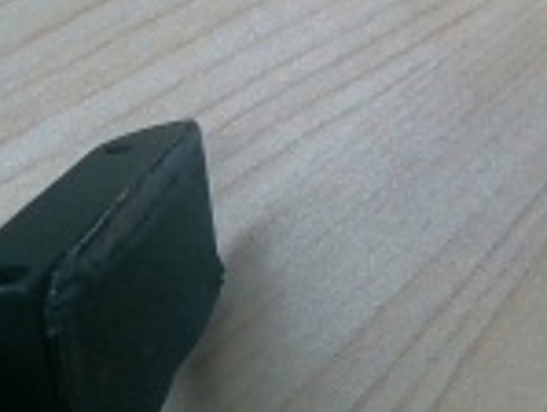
In this picture, how far from the camera is point (332, 211) (centimetres)?
Somewhere near 11.0 centimetres.
Say how far point (537, 115) is from point (435, 399). In centimetres, please.
Somewhere around 4.2 centimetres.
From the camera's point of view, is point (284, 237) more than 18 centimetres away? Reply YES or NO.
NO
